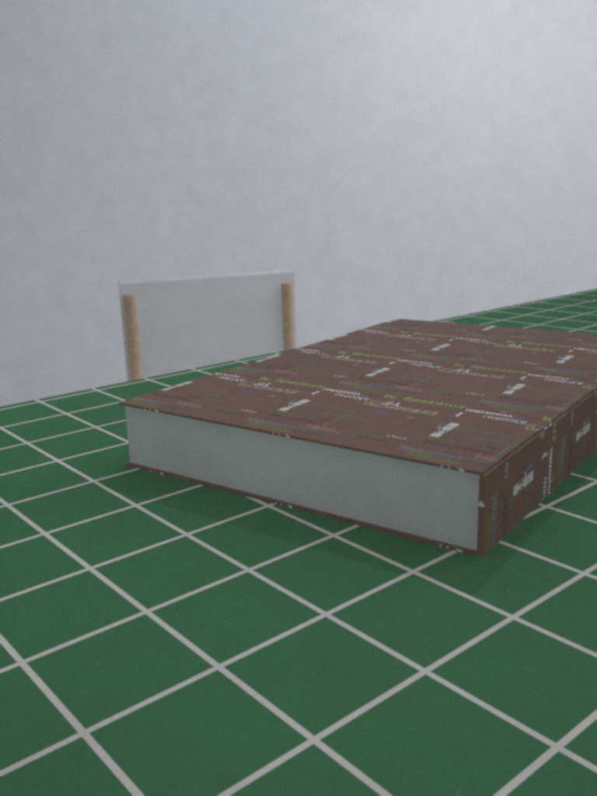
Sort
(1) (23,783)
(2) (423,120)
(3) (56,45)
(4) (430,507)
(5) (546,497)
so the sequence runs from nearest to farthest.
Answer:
(1) (23,783) < (4) (430,507) < (5) (546,497) < (3) (56,45) < (2) (423,120)

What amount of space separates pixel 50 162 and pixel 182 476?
2.185 m

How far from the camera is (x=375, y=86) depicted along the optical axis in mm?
2539

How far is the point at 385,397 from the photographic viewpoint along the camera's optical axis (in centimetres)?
33.2

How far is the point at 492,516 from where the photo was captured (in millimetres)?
251

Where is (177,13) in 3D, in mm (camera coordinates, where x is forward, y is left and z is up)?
(2292, 357, 1136)

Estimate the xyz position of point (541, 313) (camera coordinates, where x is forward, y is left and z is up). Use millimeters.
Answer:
(708, -222, 77)

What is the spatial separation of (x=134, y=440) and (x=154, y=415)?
2.0cm

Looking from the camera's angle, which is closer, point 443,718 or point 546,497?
point 443,718

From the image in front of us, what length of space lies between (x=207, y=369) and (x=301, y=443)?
25.4cm

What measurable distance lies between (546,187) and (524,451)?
2813 millimetres

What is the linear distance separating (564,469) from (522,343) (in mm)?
137

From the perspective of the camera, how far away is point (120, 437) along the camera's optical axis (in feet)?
1.269

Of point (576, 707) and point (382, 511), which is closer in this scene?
point (576, 707)

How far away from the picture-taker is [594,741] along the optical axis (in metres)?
0.166

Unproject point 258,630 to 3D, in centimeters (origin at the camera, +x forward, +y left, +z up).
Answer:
(21.3, 1.1, -6.4)

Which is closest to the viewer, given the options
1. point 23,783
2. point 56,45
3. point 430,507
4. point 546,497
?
point 23,783

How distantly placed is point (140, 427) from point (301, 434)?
87 millimetres

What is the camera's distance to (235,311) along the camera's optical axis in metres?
1.866

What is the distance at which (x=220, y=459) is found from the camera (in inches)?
12.31

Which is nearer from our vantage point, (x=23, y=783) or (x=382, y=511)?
(x=23, y=783)

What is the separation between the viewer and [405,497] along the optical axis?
264 millimetres

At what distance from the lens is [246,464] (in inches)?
12.00
